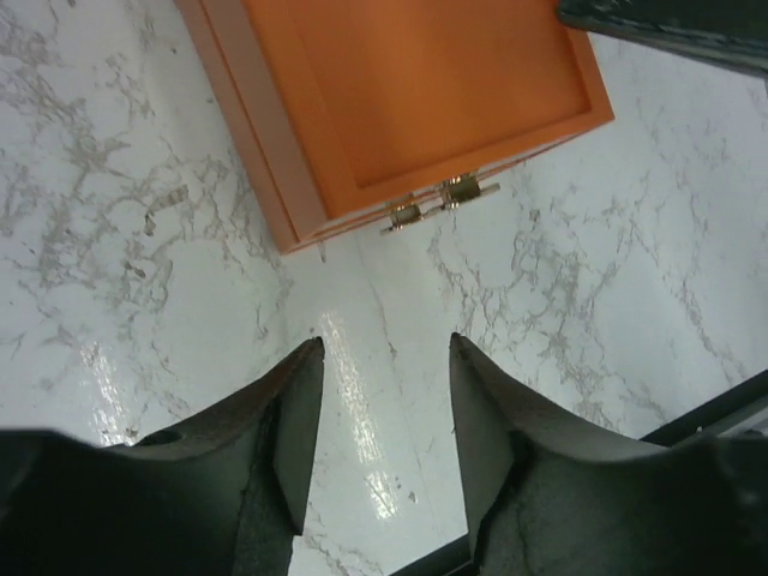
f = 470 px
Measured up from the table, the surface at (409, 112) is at 15 cm.
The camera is 33 cm above the table.
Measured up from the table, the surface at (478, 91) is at 15 cm.
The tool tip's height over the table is 19 cm.
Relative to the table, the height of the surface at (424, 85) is 15 cm.
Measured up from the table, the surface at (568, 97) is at 15 cm.
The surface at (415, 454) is 0 cm above the table.
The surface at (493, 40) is 15 cm above the table.
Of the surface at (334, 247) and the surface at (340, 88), the surface at (340, 88) is higher.
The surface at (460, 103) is 15 cm above the table.
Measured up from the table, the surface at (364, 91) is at 15 cm.
